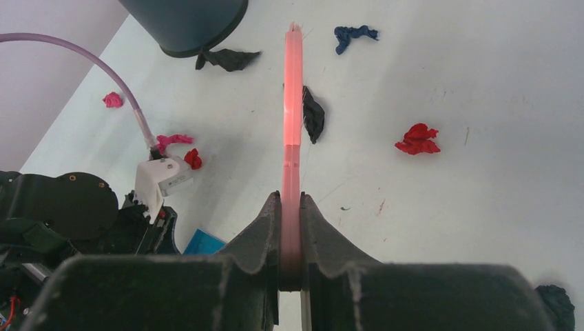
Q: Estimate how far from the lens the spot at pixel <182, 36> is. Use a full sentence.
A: The camera is separated from the spot at pixel <182, 36> by 59.0 cm.
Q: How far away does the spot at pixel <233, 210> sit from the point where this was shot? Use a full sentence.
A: The camera is separated from the spot at pixel <233, 210> by 44.2 cm.
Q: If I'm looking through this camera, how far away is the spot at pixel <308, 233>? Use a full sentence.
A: The spot at pixel <308, 233> has a depth from the camera of 9.6 cm.
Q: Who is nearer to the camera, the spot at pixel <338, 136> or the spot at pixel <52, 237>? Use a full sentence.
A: For the spot at pixel <338, 136> versus the spot at pixel <52, 237>, closer to the camera is the spot at pixel <52, 237>.
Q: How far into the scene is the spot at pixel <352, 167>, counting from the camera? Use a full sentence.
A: Seen from the camera, the spot at pixel <352, 167> lies at a depth of 40.7 cm.
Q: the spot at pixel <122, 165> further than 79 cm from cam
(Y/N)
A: N
